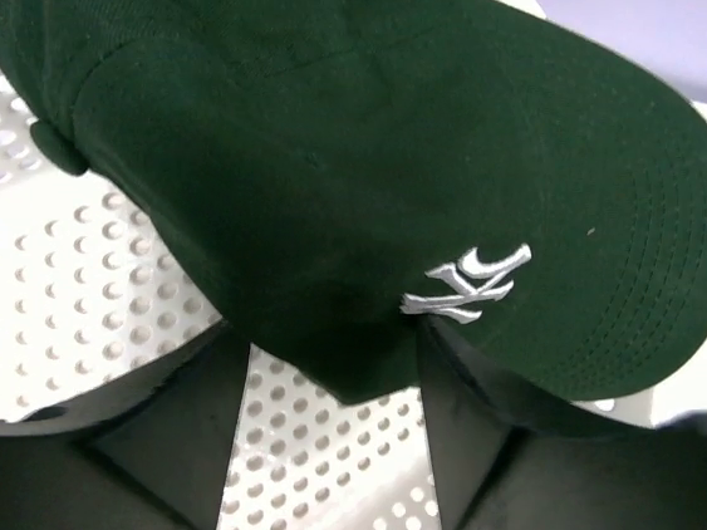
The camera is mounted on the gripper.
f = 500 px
<question>Give me the direct distance from the spot at (450, 348) to the spot at (550, 69). I need it in millimeters. Format: JSON</question>
<answer>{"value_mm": 92}</answer>
<question>Need depth of the spot at (33, 204) from the camera. I need it in millimeters. Format: JSON</question>
<answer>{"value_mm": 185}</answer>
<question>Of the spot at (550, 69) and the spot at (661, 487), which lies nearer to the camera? Format: JSON</question>
<answer>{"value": "spot at (661, 487)"}</answer>
<question>Looking at this photo, what's the depth of the spot at (450, 348)? I need it in millimeters. Format: JSON</question>
<answer>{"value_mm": 111}</answer>
<question>From the camera's point of view, is the spot at (1, 386) more than 100 millimeters away? Format: JSON</question>
<answer>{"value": true}</answer>
<question>Quick one: the spot at (574, 290) or the spot at (446, 494), which is farther out from the camera? Format: JSON</question>
<answer>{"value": "spot at (574, 290)"}</answer>
<question>Compute the norm of the vector from the spot at (33, 204) to the spot at (574, 290). I need it in millimeters. Format: JSON</question>
<answer>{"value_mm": 200}</answer>
